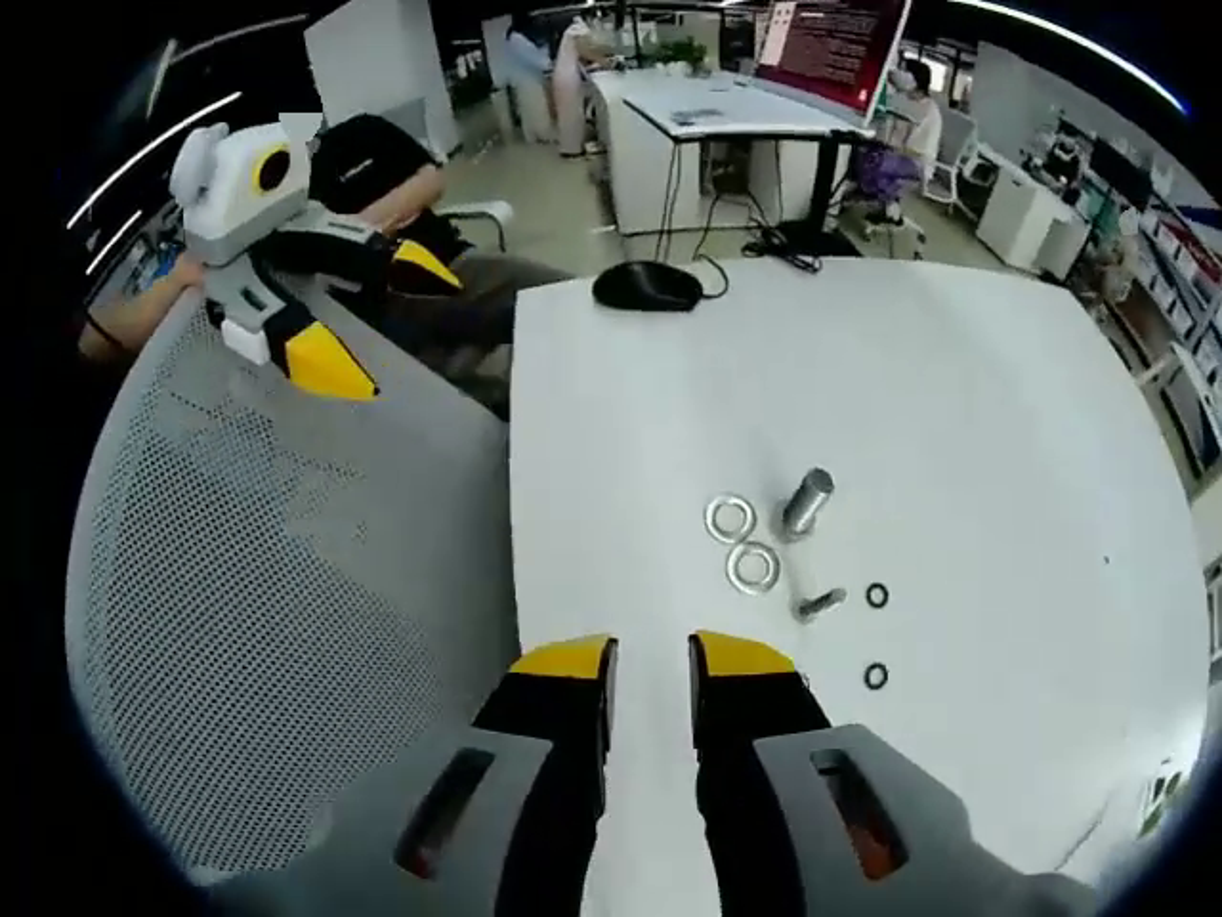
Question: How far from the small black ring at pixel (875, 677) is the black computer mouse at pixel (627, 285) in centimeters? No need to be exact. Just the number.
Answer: 40

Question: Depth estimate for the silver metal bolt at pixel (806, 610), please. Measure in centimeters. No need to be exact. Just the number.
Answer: 22

